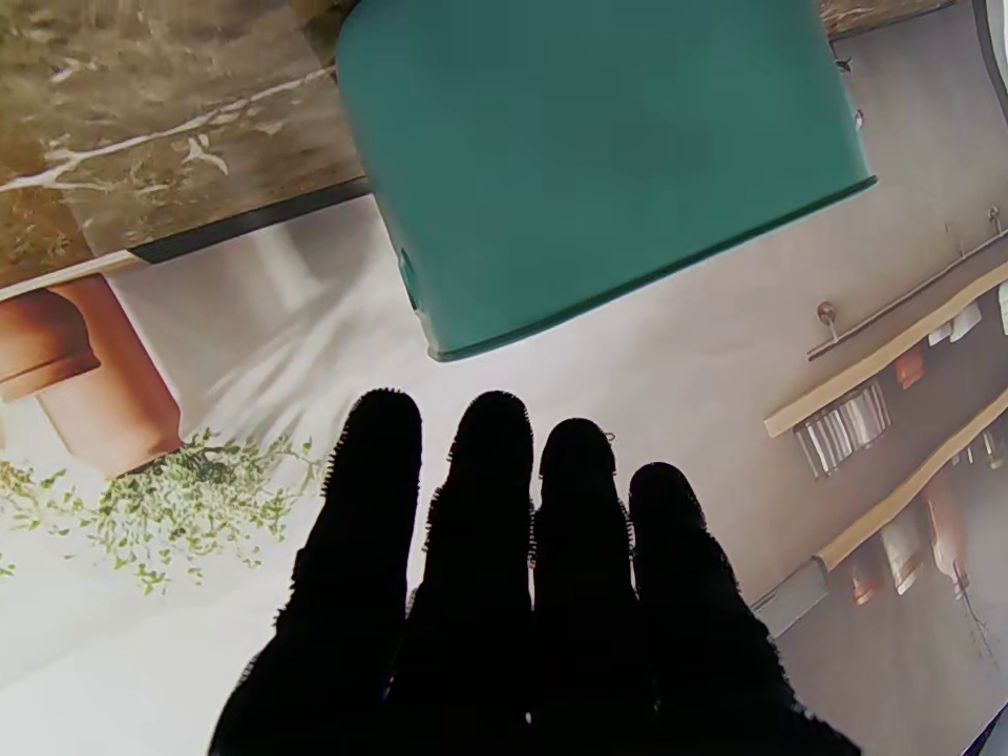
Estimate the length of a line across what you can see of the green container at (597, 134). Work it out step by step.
Physical size ≈ 22.1 cm
Edge pixels: (374, 193), (824, 36)
Apparent size = √((824 − 374)² + (193 − 36)²) = 477 px
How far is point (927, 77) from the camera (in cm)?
88.1
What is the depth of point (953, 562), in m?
0.918
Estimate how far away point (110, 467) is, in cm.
47.2
